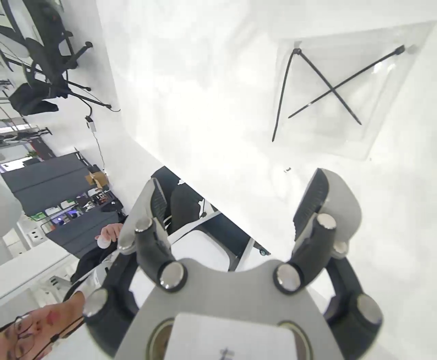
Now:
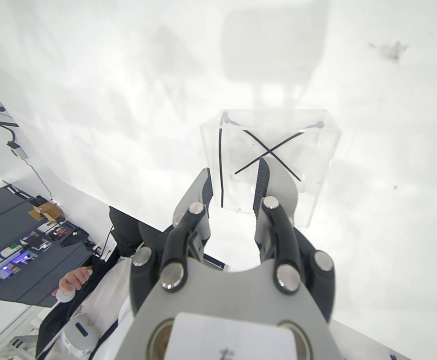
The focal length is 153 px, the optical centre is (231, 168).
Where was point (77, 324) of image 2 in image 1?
[106, 268]
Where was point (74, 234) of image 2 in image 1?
[112, 203]
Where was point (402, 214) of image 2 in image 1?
out of view
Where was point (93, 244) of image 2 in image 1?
[124, 215]
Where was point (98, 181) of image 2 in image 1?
[158, 134]
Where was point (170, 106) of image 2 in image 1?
[246, 47]
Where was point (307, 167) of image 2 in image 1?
[374, 107]
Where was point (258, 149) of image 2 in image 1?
[320, 87]
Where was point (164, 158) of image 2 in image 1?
[225, 105]
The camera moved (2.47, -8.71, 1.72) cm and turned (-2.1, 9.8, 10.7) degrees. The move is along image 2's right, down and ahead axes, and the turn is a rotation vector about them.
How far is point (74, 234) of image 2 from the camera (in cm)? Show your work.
Same point in image 1: (112, 203)
Lens distortion: small
Corrected for the turn = (112, 203) rotated by (2.1, -9.8, -10.7) degrees = (75, 230)
Disparity in y = 230 - 234 = -4 px, too small to triangulate
Depth ≈ 376.4 cm
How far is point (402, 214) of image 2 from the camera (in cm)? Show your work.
Same point in image 1: out of view, so can't triangulate
Depth ≈ 14.4 cm
